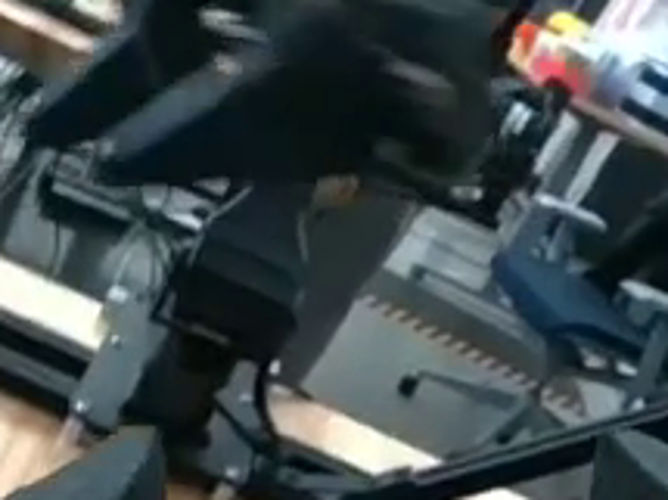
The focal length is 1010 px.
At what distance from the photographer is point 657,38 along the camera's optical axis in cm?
438.8

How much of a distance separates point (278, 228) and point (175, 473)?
0.177 metres

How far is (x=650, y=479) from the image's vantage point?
92 mm

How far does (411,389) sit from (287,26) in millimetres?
2869

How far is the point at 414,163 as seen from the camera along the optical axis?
0.310 metres

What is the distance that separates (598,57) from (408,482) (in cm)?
387.7

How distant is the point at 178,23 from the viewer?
1.195ft

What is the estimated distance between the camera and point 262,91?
0.307 m

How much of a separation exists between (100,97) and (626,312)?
9.800 ft

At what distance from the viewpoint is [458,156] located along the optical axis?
12.01 inches

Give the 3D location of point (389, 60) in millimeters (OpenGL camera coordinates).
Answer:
(16, 55, -300)

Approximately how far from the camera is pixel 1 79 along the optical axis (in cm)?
195.8

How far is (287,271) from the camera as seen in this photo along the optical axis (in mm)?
631

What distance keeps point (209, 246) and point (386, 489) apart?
20.8 cm

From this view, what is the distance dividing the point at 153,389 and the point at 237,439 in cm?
7.3

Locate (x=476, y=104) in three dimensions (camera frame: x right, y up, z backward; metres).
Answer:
(0.042, 0.043, -0.306)

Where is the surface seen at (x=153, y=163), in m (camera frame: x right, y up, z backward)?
(-0.054, 0.026, -0.302)

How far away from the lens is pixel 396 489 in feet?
2.227
